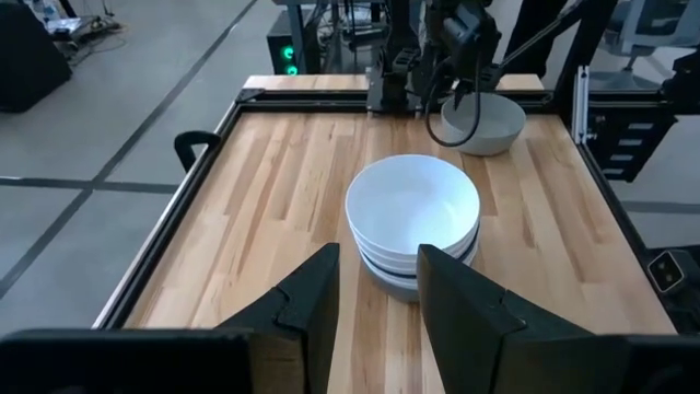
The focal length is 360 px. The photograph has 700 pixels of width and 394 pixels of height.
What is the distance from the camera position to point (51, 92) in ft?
9.20

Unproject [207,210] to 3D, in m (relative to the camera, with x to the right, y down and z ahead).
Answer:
(-0.258, 0.020, 0.628)

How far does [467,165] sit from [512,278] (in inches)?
9.78

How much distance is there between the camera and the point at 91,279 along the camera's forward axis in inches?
60.69

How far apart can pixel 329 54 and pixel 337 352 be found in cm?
246.1

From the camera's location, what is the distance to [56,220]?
5.941ft

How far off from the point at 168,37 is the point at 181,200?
364.1 cm

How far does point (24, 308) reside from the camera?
145.6 cm

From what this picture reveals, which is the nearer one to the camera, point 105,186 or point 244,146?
point 244,146

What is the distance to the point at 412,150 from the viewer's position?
71.9 cm

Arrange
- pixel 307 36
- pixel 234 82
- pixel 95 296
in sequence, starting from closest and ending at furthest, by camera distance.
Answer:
pixel 95 296 → pixel 307 36 → pixel 234 82

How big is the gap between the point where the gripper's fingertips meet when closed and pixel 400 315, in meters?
0.39

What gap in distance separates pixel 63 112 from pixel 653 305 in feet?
11.13

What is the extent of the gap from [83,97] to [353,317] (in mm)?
3215

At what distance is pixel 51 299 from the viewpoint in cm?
148.0

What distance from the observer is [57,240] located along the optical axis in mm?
1713

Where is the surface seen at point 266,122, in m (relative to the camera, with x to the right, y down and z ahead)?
(-0.199, -0.178, 0.816)

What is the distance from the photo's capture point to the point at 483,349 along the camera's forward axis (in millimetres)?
66

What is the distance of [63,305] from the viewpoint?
4.774 ft

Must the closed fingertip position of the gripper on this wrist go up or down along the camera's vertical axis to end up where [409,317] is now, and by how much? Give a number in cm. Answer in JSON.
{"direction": "down", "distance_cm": 13.8}

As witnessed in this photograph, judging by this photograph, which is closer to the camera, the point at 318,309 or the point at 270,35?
the point at 318,309

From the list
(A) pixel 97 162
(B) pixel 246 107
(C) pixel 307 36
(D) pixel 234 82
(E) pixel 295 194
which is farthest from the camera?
(D) pixel 234 82

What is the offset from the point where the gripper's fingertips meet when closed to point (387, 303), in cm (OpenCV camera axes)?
(3.8, 12.4, 37.8)

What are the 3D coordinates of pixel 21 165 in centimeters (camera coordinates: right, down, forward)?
(-202.7, -20.6, 214.6)

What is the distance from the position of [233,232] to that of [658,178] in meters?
2.25

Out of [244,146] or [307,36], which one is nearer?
[244,146]

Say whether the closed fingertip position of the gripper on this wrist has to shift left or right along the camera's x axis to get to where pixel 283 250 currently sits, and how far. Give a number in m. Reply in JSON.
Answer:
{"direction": "left", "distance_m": 0.118}
